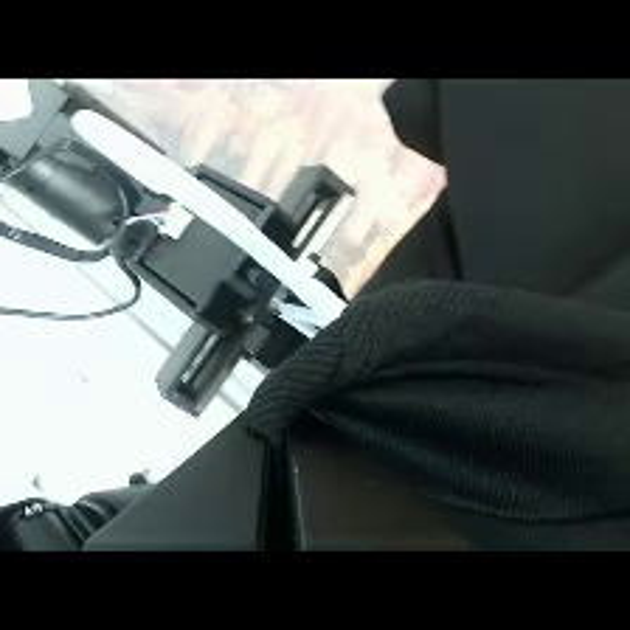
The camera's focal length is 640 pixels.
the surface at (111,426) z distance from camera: 25 in
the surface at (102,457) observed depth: 25 in
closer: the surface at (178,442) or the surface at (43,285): the surface at (178,442)
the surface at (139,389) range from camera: 24 in
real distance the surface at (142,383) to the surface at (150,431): 2 in
